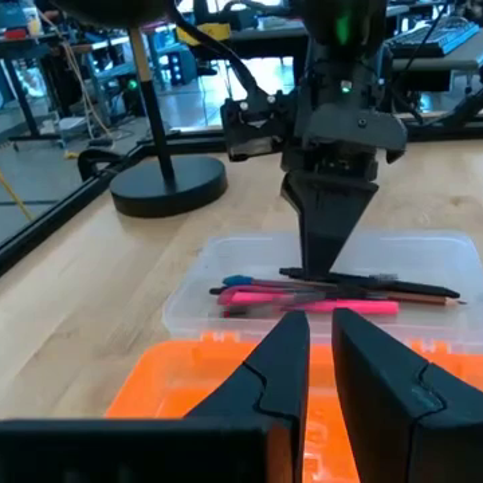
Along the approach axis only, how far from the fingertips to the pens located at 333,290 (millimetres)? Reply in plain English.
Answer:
The axial distance from the jaws to the pens located at 333,290 is 220 mm.
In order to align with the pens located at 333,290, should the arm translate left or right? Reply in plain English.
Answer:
In this image, the pens located at 333,290 sits on the gripper's right.
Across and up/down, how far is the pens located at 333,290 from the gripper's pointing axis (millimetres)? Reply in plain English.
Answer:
The in-plane displacement from the gripper axis to the pens located at 333,290 amounts to 35 mm right and 98 mm down.
